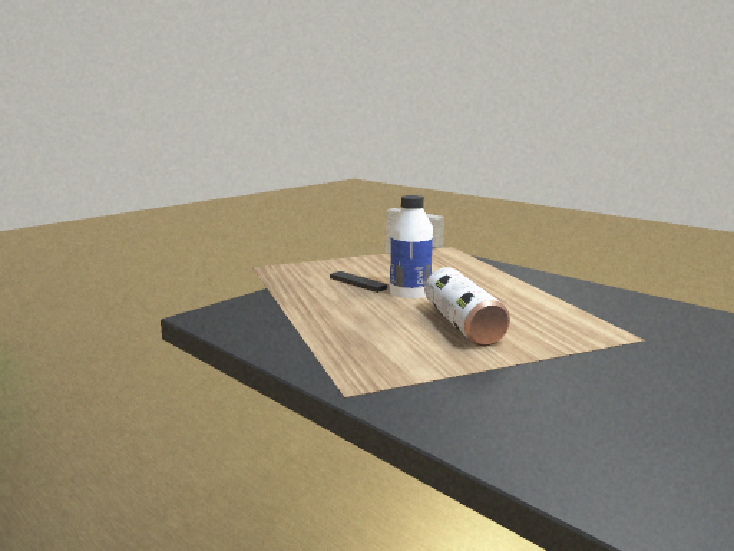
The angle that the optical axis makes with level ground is 18°.
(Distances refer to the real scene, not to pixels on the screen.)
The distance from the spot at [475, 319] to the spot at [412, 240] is 17.6 cm.
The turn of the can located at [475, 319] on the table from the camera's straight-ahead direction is 15°.
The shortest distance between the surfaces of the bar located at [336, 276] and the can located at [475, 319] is 8.5 cm.
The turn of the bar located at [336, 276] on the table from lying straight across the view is 42°.
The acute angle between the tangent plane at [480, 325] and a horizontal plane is 90°.
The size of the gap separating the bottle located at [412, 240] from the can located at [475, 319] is 3.5 cm.
